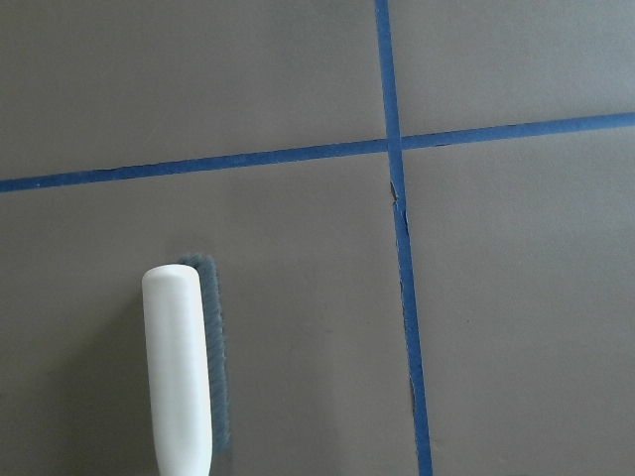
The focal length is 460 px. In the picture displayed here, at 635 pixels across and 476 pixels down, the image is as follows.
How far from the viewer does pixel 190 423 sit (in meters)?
0.302

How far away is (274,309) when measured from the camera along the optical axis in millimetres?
355

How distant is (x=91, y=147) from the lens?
37.0 cm

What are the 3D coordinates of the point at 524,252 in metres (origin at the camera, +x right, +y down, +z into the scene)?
(0.154, 0.012, 0.343)

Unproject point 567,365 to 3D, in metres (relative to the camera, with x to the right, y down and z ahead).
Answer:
(0.183, 0.095, 0.337)

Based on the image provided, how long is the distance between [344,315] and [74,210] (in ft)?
0.760

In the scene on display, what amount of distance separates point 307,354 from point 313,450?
0.238 feet

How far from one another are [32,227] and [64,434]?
0.551 ft

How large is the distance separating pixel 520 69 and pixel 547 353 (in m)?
0.214

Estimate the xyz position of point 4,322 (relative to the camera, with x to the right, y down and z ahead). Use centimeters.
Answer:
(-25.5, 7.0, 37.0)

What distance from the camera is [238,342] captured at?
356 mm

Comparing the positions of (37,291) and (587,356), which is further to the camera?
(37,291)

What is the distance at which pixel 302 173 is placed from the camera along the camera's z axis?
1.172 ft

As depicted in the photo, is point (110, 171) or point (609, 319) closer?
point (609, 319)

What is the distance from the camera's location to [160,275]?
0.306 m

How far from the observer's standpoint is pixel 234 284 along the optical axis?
35.8cm

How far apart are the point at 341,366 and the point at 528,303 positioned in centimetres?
14.7

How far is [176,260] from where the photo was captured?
362 mm

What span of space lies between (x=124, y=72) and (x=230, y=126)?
0.098 meters

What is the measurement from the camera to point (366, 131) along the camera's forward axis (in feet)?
1.163
